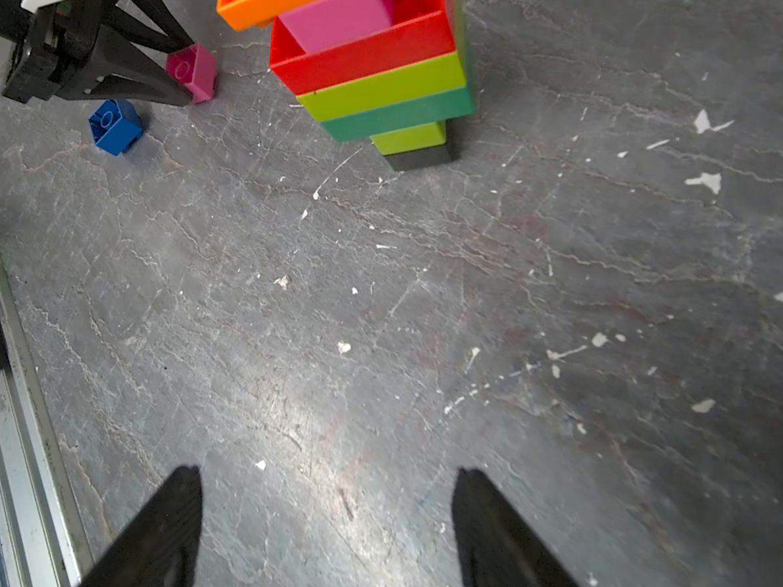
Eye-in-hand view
### What is the Euclidean distance from the gripper fingertips to the green block at (419, 137), in cm?
15.3cm

### How far is the blue lego brick at (116, 128) from the end effector fingertips, in cm?
32.1cm

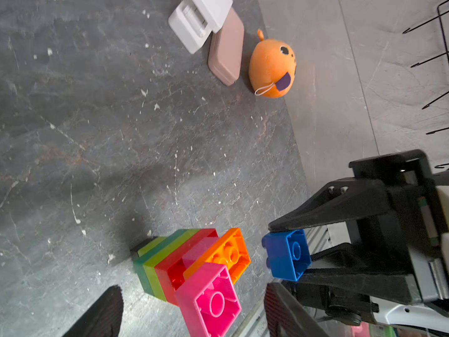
### What is the Euclidean distance from the gripper fingertips to the pink block at (206, 297), in cm?
3.0cm

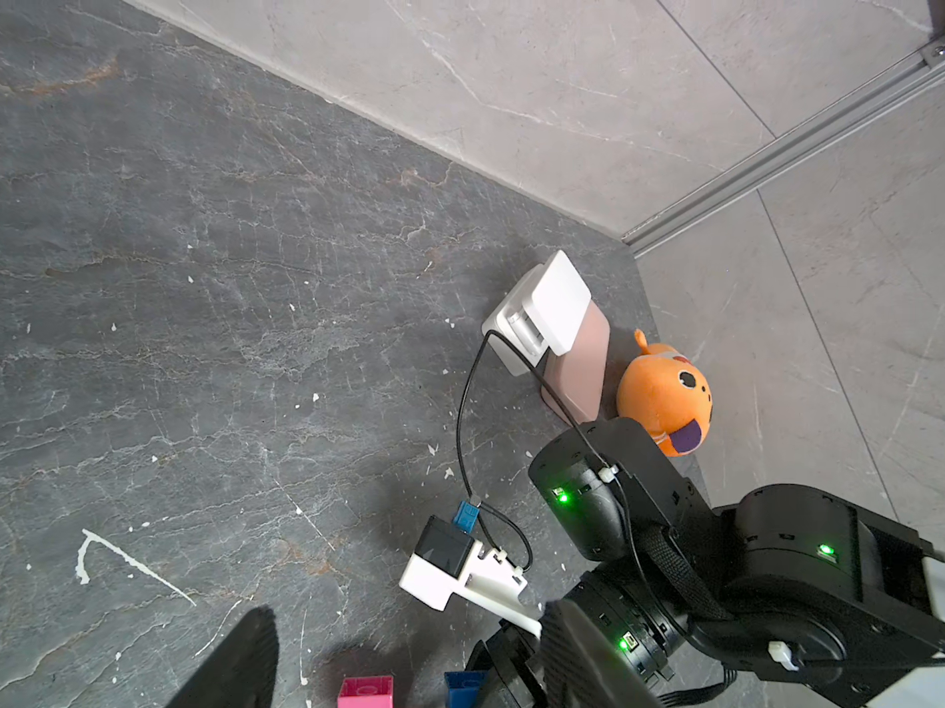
### What is the Euclidean distance from the gripper fingertips to the pink block at (366, 701), in cm?
18.6cm

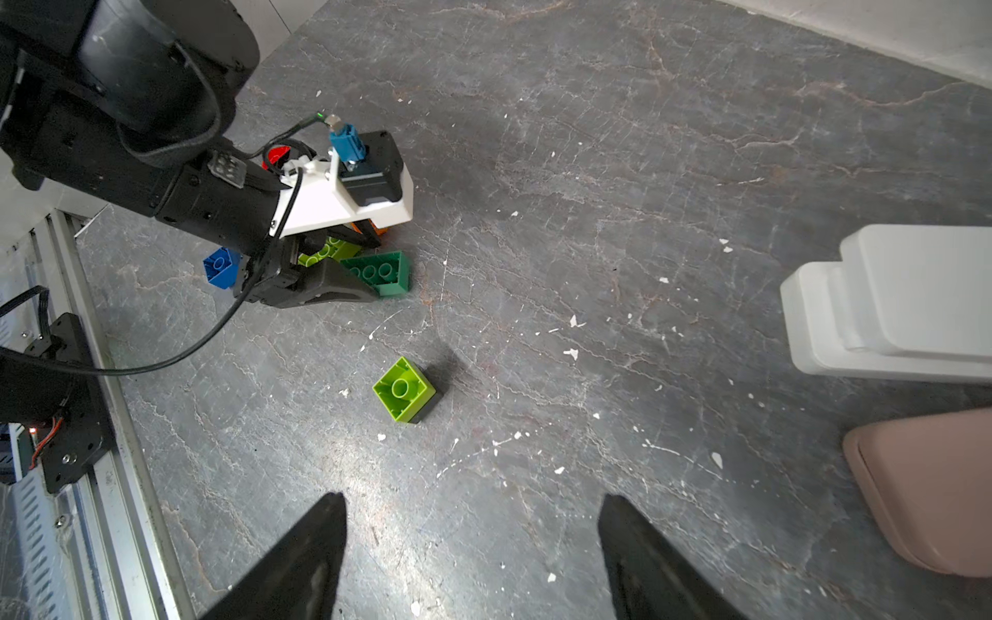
### What is the Euclidean distance from the gripper fingertips to the green building block at (404, 390), in cm?
18.7cm

